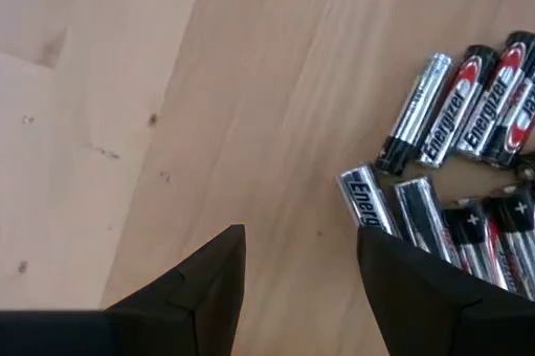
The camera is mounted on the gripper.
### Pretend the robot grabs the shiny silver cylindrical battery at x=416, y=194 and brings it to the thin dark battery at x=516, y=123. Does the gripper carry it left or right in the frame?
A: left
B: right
B: right

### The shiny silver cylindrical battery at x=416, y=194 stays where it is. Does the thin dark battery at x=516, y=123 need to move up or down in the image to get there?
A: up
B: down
B: down

